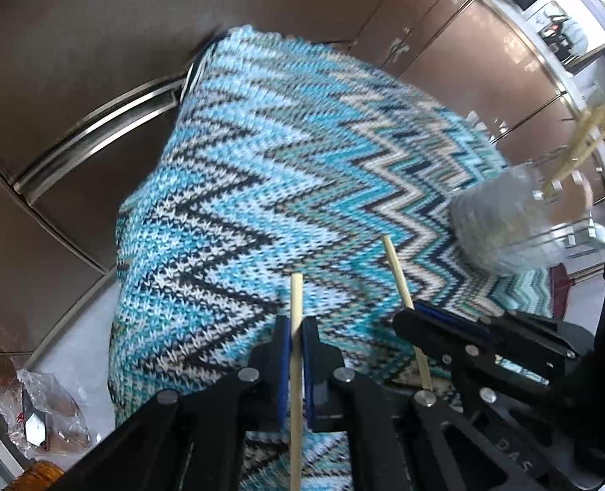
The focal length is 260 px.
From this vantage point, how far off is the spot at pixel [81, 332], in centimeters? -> 40.3 centimeters
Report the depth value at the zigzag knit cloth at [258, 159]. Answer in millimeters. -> 160 millimeters
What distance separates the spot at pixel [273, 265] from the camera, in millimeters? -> 142 millimeters
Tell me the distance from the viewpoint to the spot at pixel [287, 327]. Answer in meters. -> 0.111 meters
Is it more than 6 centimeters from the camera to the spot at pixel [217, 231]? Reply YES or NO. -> YES
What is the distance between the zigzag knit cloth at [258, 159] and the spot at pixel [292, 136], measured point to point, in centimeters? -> 3.5 centimeters
